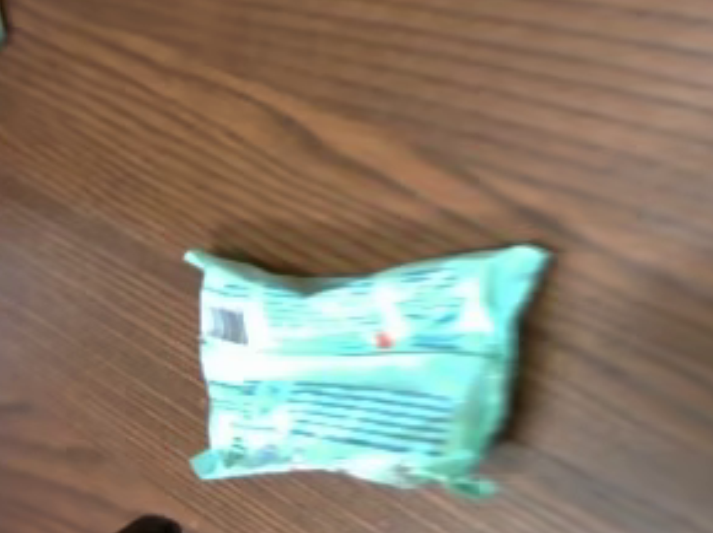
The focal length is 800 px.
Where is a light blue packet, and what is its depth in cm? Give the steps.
Pixel: (357, 367)
Edges: (367, 276), (370, 479)
Span in pixels = sqrt((370 - 367)**2 + (479 - 276)**2) = 203 px
Actual span ~ 6.0 cm
Distance = focal length * actual span / span in pixels = 800 * 6.0 / 203 = 23.6 cm
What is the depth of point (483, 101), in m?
0.237
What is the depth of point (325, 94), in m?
0.259
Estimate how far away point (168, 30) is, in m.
0.283
